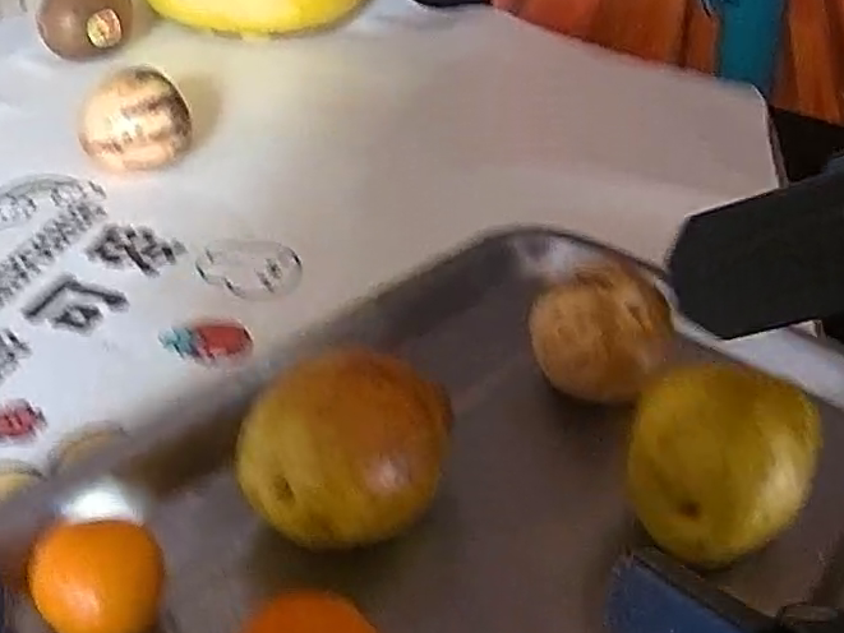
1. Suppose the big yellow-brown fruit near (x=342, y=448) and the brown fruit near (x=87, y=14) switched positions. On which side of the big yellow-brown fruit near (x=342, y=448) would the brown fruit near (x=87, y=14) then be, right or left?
right
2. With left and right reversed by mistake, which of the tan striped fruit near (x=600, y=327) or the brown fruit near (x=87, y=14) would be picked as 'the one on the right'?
the brown fruit
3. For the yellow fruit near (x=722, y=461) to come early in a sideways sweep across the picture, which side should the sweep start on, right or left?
right
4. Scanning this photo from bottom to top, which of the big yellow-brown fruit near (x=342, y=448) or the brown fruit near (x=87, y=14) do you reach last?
the brown fruit
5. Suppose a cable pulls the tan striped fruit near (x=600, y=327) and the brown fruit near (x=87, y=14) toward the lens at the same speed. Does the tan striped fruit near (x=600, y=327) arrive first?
yes
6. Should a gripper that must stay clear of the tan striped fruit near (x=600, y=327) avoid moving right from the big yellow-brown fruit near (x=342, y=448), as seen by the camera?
yes
